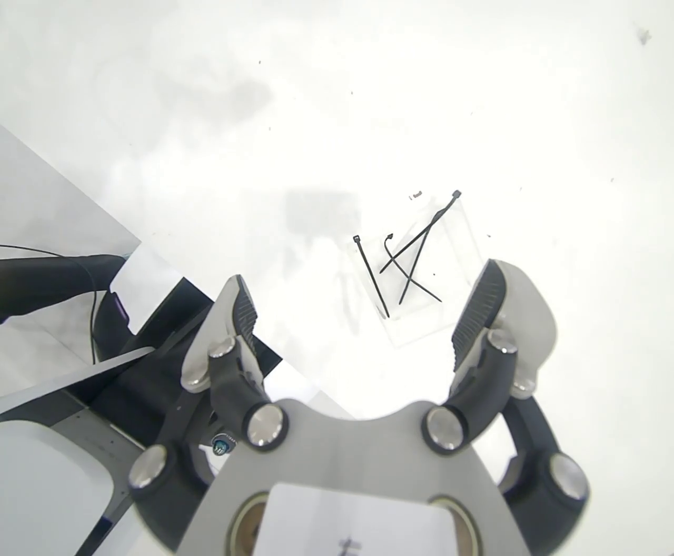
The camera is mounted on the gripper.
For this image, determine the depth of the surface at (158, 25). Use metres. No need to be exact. 0.19 m
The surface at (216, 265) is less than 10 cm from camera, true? No
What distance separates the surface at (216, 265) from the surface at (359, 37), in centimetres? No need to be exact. 23 cm
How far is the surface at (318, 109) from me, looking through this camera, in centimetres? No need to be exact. 20 cm
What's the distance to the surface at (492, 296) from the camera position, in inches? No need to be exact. 3 in
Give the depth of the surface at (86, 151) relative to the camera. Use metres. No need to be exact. 0.21 m
